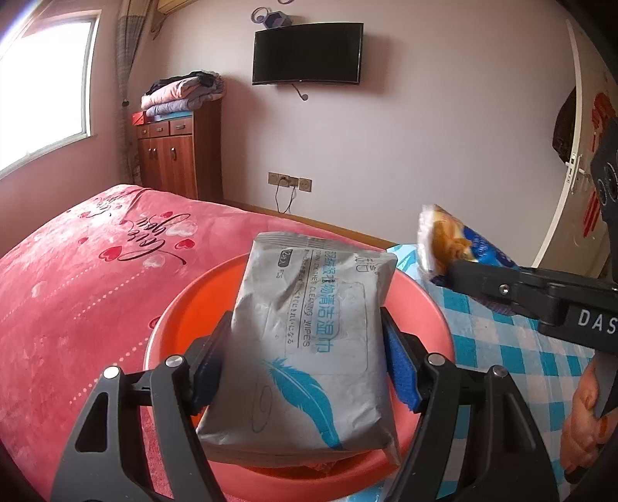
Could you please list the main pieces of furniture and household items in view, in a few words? Bed, wooden cabinet, television, window, curtain, red basin, folded fabrics
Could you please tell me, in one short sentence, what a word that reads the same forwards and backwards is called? It is called a palindrome.
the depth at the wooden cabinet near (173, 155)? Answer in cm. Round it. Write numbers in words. One hundred fifty-eight centimetres.
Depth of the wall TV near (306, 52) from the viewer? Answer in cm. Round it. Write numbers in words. One hundred five centimetres.
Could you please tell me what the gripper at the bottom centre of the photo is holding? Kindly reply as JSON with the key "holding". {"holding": "silver-white pouch with a blue feather design"}
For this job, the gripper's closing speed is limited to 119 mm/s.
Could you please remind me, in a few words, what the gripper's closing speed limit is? 119 mm/s
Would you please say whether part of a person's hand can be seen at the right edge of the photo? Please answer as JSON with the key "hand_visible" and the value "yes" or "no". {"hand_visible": "yes"}
